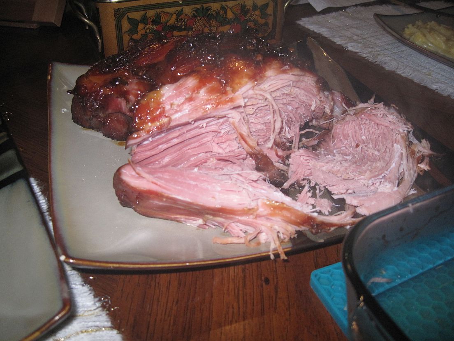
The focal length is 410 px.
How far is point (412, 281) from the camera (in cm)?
25.5
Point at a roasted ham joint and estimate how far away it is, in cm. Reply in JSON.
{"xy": [245, 139], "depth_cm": 33.0}
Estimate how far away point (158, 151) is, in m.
0.328
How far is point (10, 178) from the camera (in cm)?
32.1
